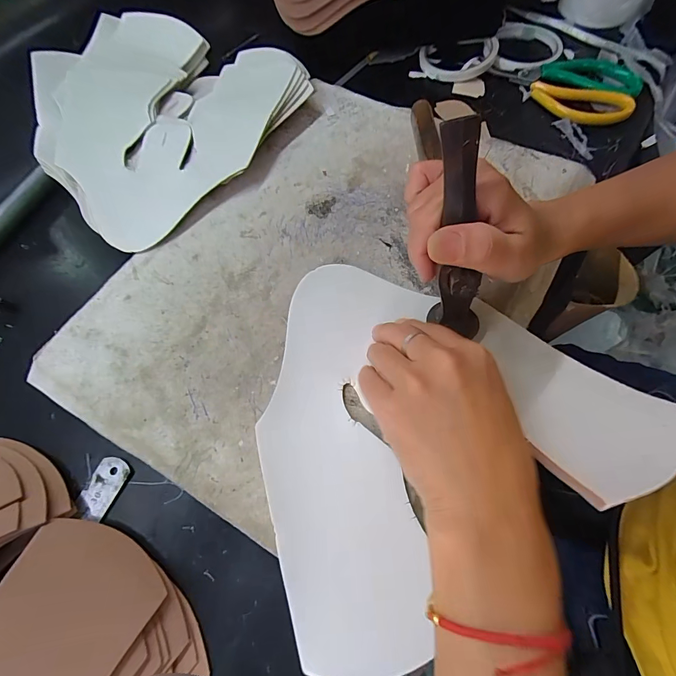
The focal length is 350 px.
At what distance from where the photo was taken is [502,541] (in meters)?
0.137

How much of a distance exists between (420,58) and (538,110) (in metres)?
0.154

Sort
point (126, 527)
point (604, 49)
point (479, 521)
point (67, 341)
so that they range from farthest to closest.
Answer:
point (604, 49) > point (67, 341) > point (126, 527) > point (479, 521)

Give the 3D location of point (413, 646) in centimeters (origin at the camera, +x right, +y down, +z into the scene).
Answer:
(4.0, 16.2, 18.3)

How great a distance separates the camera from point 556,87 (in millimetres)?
393

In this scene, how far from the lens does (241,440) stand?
240 mm

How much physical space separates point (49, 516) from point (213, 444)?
0.118 metres

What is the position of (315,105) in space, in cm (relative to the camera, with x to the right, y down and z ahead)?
(-2.4, -24.6, 37.7)

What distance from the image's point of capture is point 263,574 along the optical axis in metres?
0.227

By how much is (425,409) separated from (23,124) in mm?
553

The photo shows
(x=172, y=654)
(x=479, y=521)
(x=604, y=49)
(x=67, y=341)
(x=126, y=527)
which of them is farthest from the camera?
(x=604, y=49)

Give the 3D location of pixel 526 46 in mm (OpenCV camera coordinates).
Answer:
(232, -359, 439)

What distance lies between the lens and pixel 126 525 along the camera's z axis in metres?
0.243

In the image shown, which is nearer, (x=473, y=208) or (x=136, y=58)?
(x=473, y=208)

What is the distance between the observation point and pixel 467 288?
20.0cm

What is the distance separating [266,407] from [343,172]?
0.231 m

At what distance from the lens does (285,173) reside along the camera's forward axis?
343 mm

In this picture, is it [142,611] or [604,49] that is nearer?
[142,611]

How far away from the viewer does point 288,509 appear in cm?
21.5

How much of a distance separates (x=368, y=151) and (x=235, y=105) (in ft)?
0.522

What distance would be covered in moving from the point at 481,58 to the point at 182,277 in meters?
0.417

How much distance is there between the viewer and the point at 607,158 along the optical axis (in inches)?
13.95

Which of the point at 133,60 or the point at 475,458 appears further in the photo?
the point at 133,60
